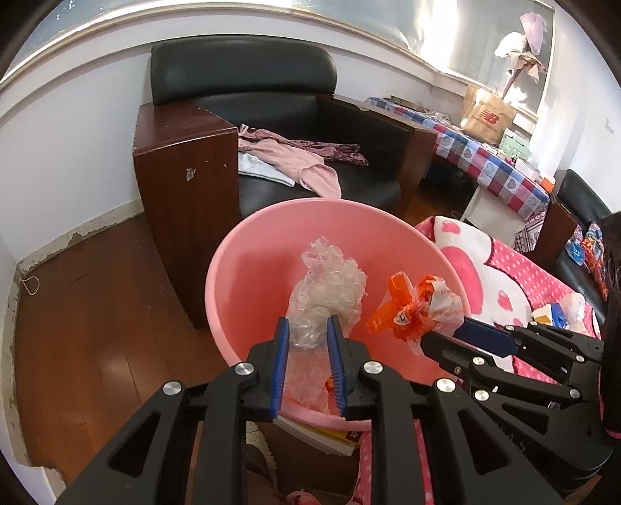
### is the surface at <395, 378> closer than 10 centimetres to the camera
yes

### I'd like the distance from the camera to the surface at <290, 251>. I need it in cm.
26.7

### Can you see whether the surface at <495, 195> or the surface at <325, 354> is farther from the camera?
surface at <495, 195>

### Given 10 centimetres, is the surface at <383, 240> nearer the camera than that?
no

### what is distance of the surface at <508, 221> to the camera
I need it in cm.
97.6

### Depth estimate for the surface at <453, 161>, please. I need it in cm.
108.7

